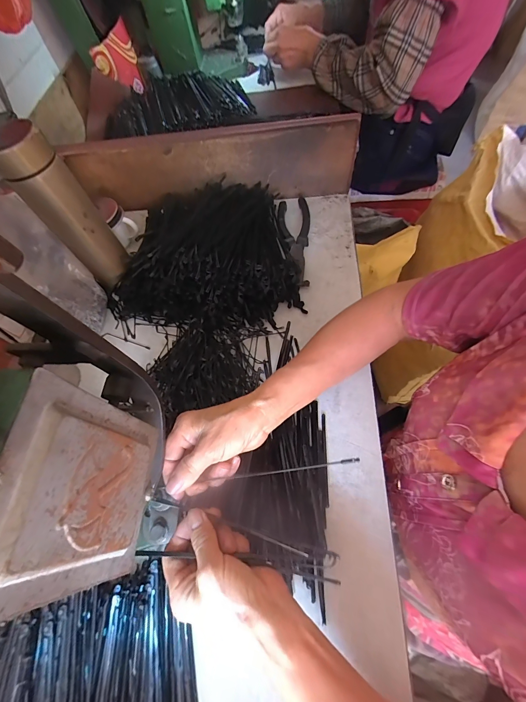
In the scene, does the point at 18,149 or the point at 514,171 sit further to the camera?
the point at 514,171

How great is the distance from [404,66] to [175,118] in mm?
455

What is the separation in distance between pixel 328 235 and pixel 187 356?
29.7 centimetres

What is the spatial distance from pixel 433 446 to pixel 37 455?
11.20 inches

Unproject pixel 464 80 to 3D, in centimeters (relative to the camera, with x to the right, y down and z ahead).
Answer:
(44.0, -59.2, 65.9)

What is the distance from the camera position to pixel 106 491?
15.9 cm

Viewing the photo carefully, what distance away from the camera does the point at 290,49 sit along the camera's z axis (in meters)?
0.662

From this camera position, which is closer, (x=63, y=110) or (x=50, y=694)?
(x=50, y=694)

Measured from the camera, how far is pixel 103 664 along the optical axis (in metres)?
0.263

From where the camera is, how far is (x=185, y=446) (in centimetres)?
28.1

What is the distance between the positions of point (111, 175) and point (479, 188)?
2.280 ft

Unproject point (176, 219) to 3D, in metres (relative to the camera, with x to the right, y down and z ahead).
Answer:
(-0.136, -0.205, 0.471)

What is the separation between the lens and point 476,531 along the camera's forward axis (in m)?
0.212

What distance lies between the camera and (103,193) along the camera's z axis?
545 mm

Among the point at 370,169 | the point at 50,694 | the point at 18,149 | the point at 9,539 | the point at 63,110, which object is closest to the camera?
the point at 9,539

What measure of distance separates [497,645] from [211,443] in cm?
23.3

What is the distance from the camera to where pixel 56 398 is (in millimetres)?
135

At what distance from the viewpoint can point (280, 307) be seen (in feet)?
1.440

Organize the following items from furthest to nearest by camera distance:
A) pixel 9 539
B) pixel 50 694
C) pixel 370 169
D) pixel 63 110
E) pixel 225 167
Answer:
1. pixel 370 169
2. pixel 63 110
3. pixel 225 167
4. pixel 50 694
5. pixel 9 539

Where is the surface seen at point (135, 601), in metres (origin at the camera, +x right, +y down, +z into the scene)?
(-0.119, 0.232, 0.279)

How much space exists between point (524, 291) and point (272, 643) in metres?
0.303

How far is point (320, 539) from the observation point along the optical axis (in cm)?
30.2

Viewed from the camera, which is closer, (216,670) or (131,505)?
(131,505)
